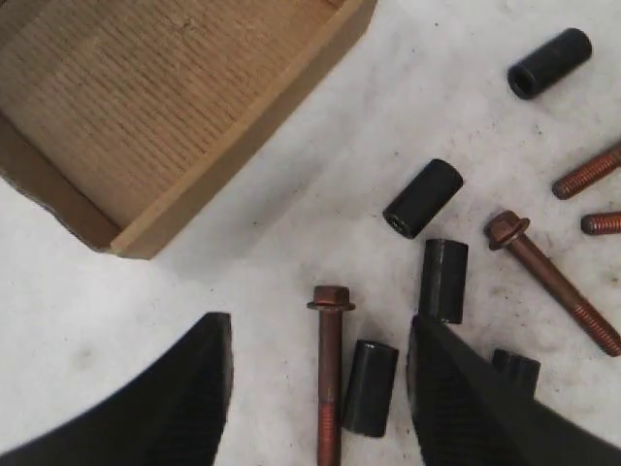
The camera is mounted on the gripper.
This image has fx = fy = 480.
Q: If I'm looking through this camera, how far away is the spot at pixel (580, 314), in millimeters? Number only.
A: 201
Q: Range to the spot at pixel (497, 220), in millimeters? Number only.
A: 207
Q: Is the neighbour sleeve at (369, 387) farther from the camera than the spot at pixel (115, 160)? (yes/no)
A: no
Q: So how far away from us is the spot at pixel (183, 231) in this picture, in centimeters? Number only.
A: 21.6
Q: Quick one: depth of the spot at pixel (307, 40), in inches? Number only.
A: 9.1
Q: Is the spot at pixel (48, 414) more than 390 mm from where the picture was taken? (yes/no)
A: no
